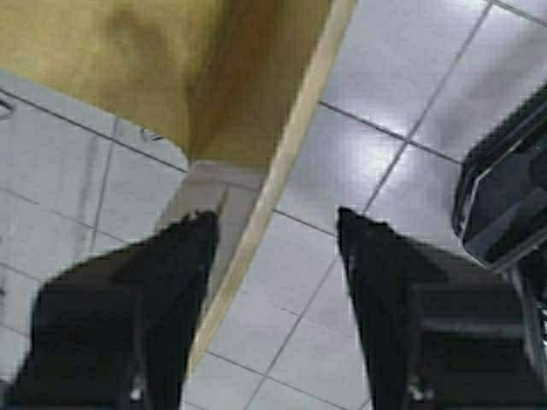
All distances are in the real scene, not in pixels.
1. Compute the norm of the vector from point 314,342 to point 319,297. Tell me briefly.
Around 0.16 metres.
2. Tell me the distance from the camera to point 314,342. Tell me briefly.
Point 314,342 sits about 1.41 metres away.
3. Tell me the distance from the viewpoint to point 417,98. Tell me briefly.
Looks like 1.00 metres.
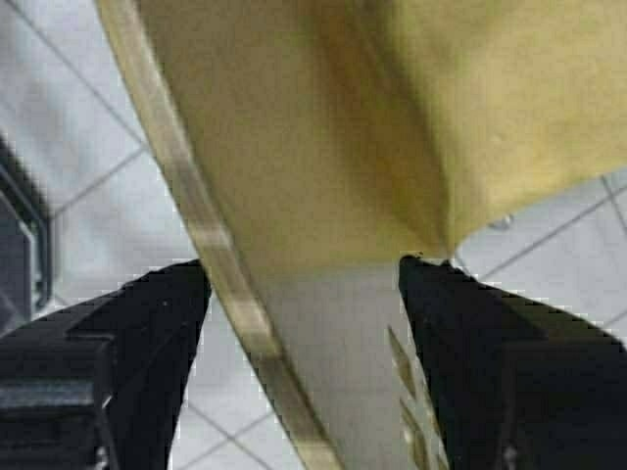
4. Compute the norm of the vector from point 94,262 to point 231,369. Tell me briefly.
Around 0.26 metres.
5. Tell me the distance from the camera to point 579,267. Tell me briefly.
Point 579,267 sits about 1.04 metres away.
6. Tell me the distance from the viewpoint to point 92,217. Tell me briefly.
Looks like 0.95 metres.
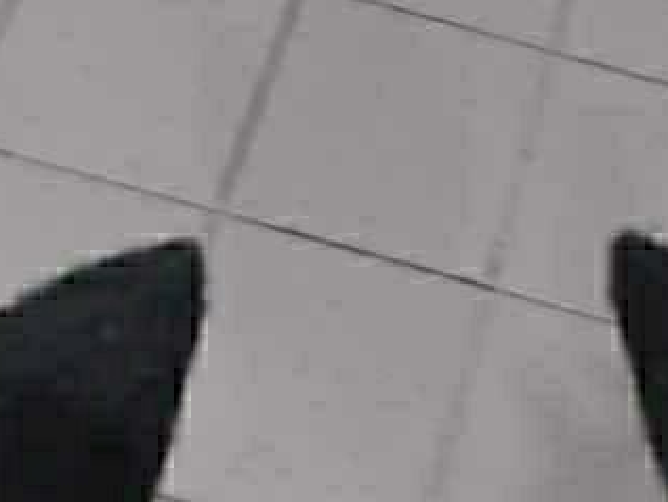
7. Compute the norm of the vector from point 213,1 to point 561,246. Tell me briefly.
Around 0.44 metres.
8. Tell me the distance from the camera to point 522,421. Tell me briefly.
Point 522,421 sits about 1.33 metres away.
9. Tell me the distance from the viewpoint to point 213,1. Tell me briefly.
Looks like 1.46 metres.
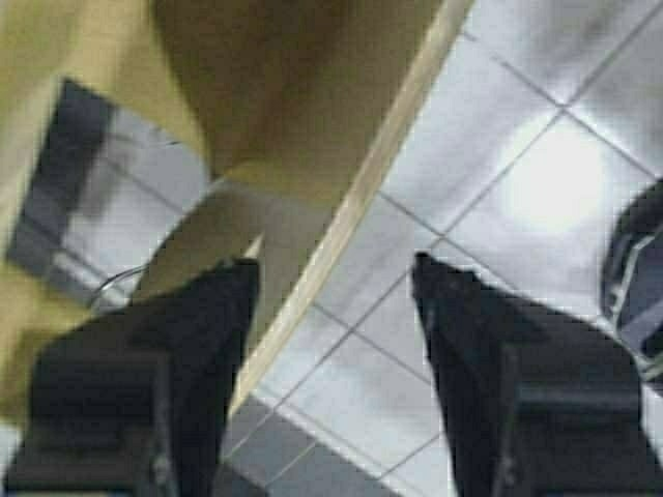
10. Compute the norm of the vector from point 364,338 to point 340,297. Tell me briefly.
Around 0.10 metres.
11. Tell me the distance from the camera to point 26,305. Tell me briefly.
Point 26,305 sits about 0.78 metres away.
12. Tell me the distance from the viewpoint to point 400,199. Tell me briefly.
Looks like 1.03 metres.
